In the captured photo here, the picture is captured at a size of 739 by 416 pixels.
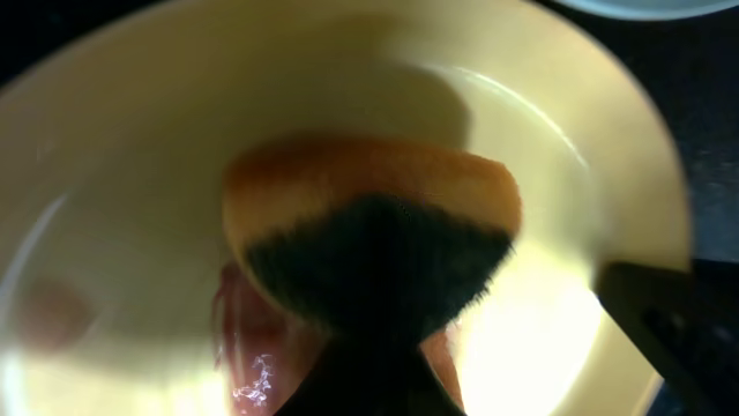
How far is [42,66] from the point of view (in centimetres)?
6.5

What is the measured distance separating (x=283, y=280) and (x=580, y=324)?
111 millimetres

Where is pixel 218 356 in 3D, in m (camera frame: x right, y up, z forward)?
(-0.040, -0.039, 0.097)

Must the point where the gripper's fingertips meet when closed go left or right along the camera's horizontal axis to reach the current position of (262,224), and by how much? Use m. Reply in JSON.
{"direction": "left", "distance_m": 0.022}

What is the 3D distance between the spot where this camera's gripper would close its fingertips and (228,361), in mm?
38

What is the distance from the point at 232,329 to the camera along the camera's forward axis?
0.311 feet

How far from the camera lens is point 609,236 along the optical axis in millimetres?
120

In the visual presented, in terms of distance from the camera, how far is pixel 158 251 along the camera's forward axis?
87 mm

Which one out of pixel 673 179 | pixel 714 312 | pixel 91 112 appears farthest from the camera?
pixel 673 179

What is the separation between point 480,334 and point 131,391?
0.099 m

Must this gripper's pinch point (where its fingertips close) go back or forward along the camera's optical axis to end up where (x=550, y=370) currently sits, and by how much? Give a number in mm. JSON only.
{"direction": "forward", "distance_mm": 39}

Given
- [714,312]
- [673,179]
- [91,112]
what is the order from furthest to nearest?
[673,179] → [714,312] → [91,112]

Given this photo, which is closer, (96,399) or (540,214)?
(96,399)

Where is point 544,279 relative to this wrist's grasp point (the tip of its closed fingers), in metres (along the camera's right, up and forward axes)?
(0.056, 0.011, 0.026)

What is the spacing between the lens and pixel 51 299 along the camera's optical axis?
8.2 cm

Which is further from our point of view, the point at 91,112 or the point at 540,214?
the point at 540,214

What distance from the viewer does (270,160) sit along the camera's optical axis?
3.18 inches

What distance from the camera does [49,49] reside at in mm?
64

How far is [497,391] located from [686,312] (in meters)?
0.062

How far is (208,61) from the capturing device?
7.1cm

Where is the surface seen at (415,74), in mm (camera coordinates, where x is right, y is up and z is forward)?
(10, 30, 85)

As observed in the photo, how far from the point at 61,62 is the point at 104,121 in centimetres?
1.1

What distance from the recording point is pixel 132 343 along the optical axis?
0.092 meters

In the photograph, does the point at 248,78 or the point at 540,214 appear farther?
the point at 540,214

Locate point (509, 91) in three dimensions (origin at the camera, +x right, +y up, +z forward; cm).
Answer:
(3.4, 2.9, 9.3)

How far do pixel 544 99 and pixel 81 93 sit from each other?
10.2 cm

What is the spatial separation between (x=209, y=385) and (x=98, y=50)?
0.082 m
